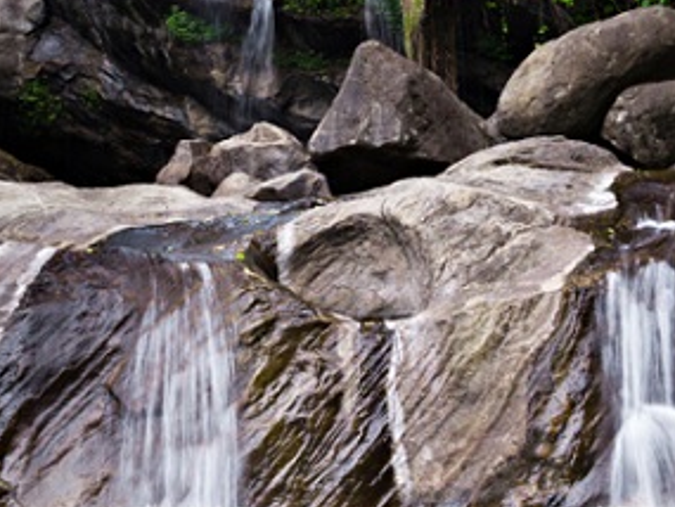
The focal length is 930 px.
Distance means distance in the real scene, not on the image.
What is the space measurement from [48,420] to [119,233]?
271 cm

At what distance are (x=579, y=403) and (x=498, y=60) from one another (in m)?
8.76

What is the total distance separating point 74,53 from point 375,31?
5.28m

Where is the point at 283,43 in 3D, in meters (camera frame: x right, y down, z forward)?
(-0.89, -3.43, 15.06)

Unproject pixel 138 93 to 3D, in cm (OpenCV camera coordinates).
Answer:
(-348, -281, 1589)

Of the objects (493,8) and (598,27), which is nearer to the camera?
(598,27)

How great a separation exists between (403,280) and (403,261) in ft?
0.58

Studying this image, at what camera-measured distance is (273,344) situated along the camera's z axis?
22.9ft

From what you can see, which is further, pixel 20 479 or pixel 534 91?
pixel 534 91

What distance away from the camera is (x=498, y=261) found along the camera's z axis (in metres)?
7.46

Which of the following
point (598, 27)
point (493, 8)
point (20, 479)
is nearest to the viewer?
point (20, 479)

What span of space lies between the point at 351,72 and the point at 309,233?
163 inches

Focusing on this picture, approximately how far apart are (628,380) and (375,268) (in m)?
2.13

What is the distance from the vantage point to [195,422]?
6.60 metres

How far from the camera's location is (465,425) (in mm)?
6478

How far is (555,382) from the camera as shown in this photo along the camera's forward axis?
6578 millimetres

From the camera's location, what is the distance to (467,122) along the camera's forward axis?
459 inches

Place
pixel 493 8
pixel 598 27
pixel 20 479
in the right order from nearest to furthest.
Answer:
pixel 20 479, pixel 598 27, pixel 493 8

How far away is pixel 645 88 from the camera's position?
10519mm

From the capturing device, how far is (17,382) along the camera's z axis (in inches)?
261

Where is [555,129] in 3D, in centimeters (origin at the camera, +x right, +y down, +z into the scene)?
(243, -142, 1092)

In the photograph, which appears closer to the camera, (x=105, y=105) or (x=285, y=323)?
(x=285, y=323)

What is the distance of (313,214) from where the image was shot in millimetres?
8368
